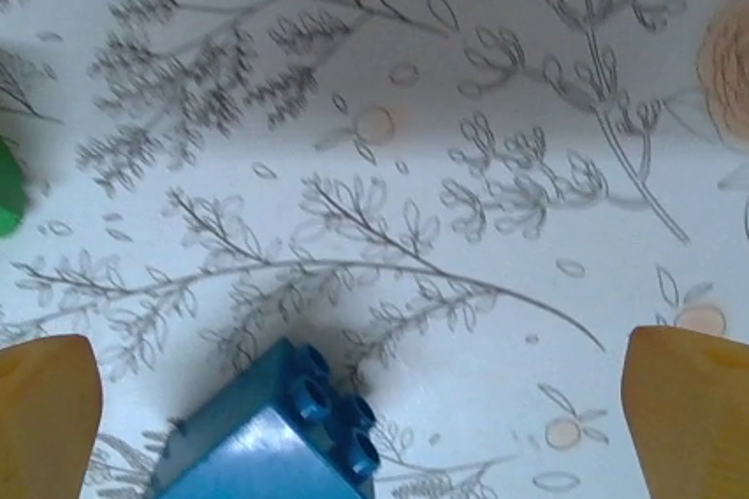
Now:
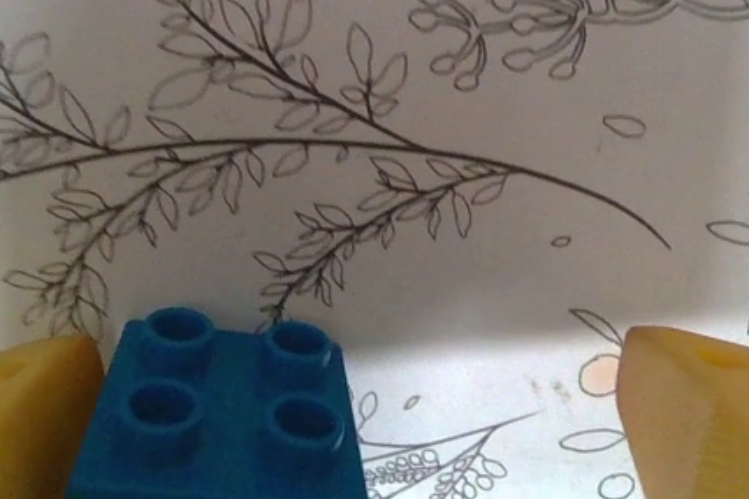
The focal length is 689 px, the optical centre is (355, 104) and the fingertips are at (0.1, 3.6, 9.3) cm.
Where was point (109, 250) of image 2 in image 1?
[261, 322]
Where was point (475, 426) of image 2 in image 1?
[476, 461]
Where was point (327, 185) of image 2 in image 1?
[389, 292]
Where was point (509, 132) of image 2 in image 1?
[498, 268]
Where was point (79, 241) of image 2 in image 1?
[244, 315]
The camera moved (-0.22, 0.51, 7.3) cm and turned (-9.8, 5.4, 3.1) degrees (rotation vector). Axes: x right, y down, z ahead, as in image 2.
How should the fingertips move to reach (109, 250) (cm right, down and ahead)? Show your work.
Same point in image 1: (261, 322)
Lens distortion: small
Corrected for the turn = (261, 322) rotated by (9.8, -5.4, -3.1) degrees = (207, 207)
Disparity in x = 207 - 109 = 98 px
Pixels from centre = 207 - 355 = -148 px
Depth = (focal length * move right - pixels from centre * move ahead) / disparity = (689 * (-0.22) - (-148) * 7.3) / 98 = (-151.58 - (-1080.4)) / 98 = 928.82 / 98 = 9.5 cm
Right of the camera = (x - centre x) * depth / focal length = (109 - 355) * 9.5 / 689 = -3.4 cm
Down from the camera = (y - centre y) * depth / focal length = (250 - 104) * 9.5 / 689 = 2.0 cm
Offset = (right, down, depth) - fingertips = (-3.4, 2.0, 9.5) - (0.1, 3.6, 9.3) = (-3.5, -1.6, 0.2) cm
Would closing now pinch that exact spot? maybe
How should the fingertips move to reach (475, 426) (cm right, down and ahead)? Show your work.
Same point in image 1: (476, 461)
Lens distortion: small
Corrected for the turn = (476, 461) rotated by (9.8, -5.4, -3.1) degrees = (418, 314)
Disparity in y = 314 - 426 = -112 px
Pixels from centre = 314 - 104 = 210 px
Depth = (focal length * move down - pixels from centre * move ahead) / disparity = (689 * 0.51 - 210 * 7.3) / (-112) = (351.39 - 1533) / (-112) = -1181.61 / (-112) = 10.6 cm
Right of the camera = (x - centre x) * depth / focal length = (475 - 355) * 10.6 / 689 = 1.8 cm
Down from the camera = (y - centre y) * depth / focal length = (426 - 104) * 10.6 / 689 = 5.0 cm
Offset = (right, down, depth) - fingertips = (1.8, 5.0, 10.6) - (0.1, 3.6, 9.3) = (1.7, 1.4, 1.3) cm
Would closing now pinch that exact spot? maybe
